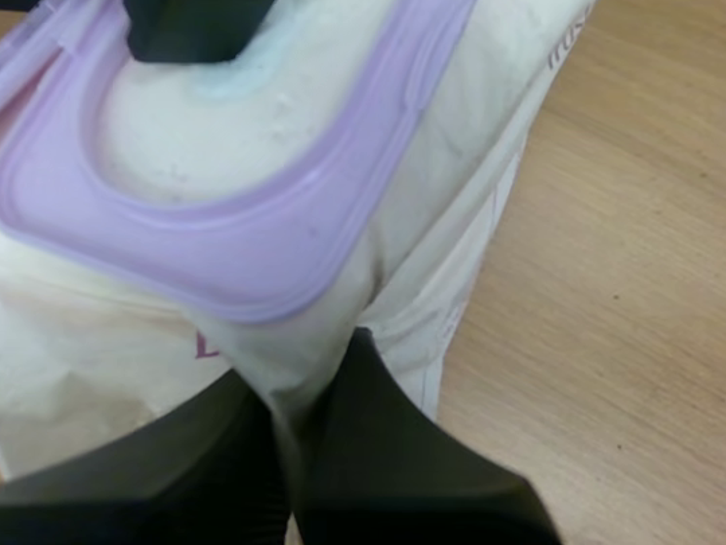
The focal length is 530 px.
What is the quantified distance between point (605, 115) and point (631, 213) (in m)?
0.035

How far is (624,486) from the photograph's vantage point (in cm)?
12.9

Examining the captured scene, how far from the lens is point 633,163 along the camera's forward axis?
158 mm

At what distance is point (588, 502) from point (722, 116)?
0.127 meters

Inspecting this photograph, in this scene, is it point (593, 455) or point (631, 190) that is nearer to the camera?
point (593, 455)

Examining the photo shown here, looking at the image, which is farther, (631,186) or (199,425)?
(631,186)

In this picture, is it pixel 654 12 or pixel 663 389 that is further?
pixel 654 12

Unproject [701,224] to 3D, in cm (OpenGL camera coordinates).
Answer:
(10.1, 1.4, -15.1)

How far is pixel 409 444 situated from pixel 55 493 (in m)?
0.042

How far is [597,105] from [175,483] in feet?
0.531

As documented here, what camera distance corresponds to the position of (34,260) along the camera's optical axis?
0.491 ft

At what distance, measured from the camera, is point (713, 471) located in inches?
5.12

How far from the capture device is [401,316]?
5.85 inches

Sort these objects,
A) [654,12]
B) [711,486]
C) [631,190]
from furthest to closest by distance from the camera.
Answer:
[654,12], [631,190], [711,486]

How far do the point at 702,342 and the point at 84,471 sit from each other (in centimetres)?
14.8

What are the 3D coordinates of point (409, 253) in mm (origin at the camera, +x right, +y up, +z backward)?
(13, 5, -147)

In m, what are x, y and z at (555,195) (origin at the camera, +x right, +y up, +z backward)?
(0.058, 0.023, -0.155)

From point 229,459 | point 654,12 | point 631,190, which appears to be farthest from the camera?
point 654,12

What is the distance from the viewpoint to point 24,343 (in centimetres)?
14.7

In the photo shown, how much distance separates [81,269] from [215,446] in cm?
9.2

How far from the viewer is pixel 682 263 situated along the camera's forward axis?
14.7 cm

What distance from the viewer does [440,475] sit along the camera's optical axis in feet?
0.201

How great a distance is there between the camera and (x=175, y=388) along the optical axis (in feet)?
0.463
